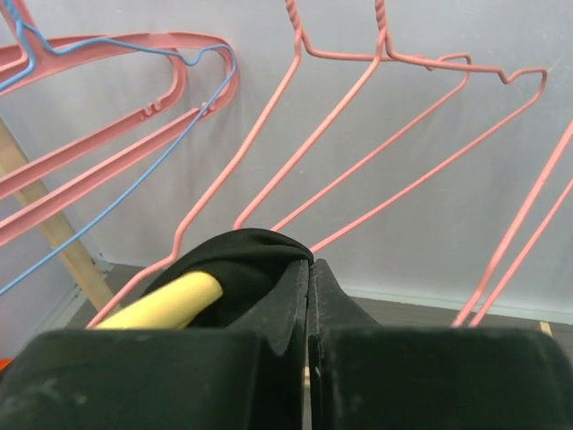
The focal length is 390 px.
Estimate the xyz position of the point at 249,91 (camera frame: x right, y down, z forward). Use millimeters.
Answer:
(-46, -156, 497)

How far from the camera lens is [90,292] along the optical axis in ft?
1.63

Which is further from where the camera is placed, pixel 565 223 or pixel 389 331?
pixel 565 223

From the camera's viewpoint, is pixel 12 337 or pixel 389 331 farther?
pixel 12 337

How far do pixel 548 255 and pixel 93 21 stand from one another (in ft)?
2.23

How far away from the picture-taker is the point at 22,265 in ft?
2.35

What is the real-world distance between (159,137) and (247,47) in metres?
0.15

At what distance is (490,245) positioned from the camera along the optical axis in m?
0.54

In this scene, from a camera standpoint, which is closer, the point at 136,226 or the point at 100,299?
the point at 100,299

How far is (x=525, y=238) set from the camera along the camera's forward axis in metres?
0.52

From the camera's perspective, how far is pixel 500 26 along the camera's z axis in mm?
373

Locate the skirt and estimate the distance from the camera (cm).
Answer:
(244, 255), 14.4 cm

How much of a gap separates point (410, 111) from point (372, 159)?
0.266ft

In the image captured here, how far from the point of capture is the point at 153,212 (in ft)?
2.26

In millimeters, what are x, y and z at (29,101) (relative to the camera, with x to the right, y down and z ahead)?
(-385, -170, 608)

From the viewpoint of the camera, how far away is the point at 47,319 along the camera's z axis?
745 millimetres

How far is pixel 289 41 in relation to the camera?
443mm

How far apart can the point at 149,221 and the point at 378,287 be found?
420 mm
